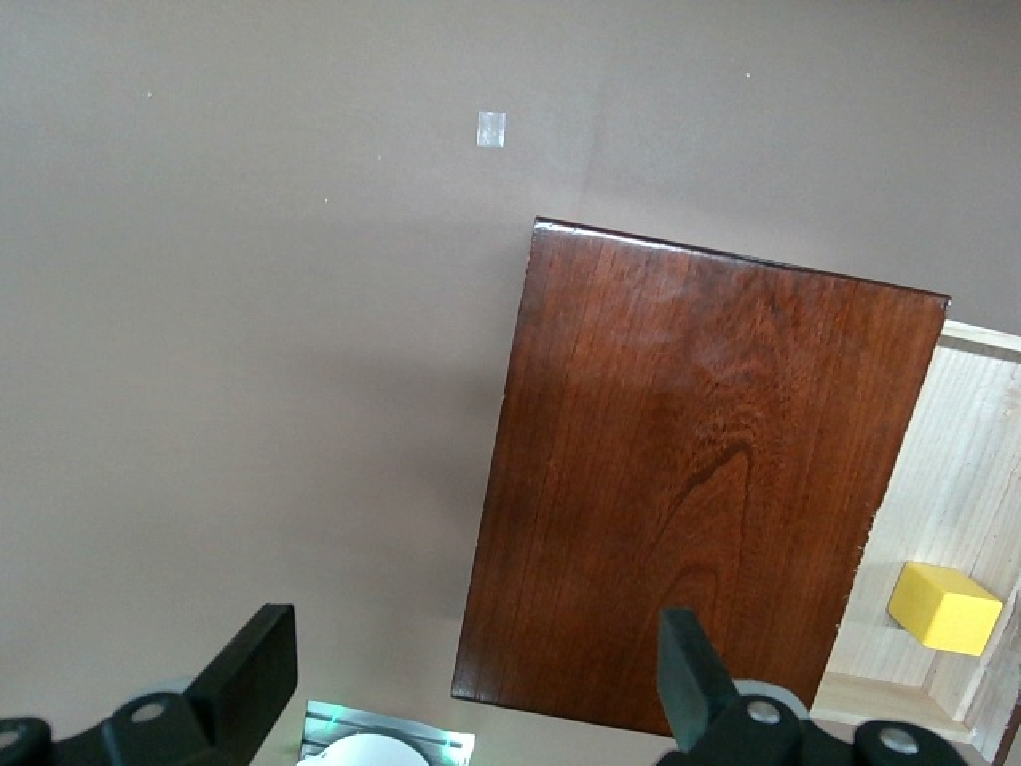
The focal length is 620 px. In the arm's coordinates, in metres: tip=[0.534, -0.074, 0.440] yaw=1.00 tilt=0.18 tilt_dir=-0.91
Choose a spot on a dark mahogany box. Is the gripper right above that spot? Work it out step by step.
Dark mahogany box: pixel (701, 479)
Where the gripper would land: (520, 393)
Gap right in the image ~ 0.116 m
Gap up in the image ~ -0.059 m
Image right, in the arm's axes = (cos(yaw), sin(yaw)) = (cos(1.00), sin(1.00)) = (0.540, 0.841)
Image up, in the arm's axes = (-sin(yaw), cos(yaw)) = (-0.841, 0.540)
Move = gap right * image right + gap up * image up = 0.116 * (0.540, 0.841) + (-0.059) * (-0.841, 0.540) = (0.112, 0.066) m
New position = tip + move = (0.534, -0.074) + (0.112, 0.066) = (0.646, -0.008) m
Distance to move = sqrt(0.112**2 + 0.066**2) = 0.130 m
Lined up (within 0.02 m)? 0.130 >= 0.02, so no
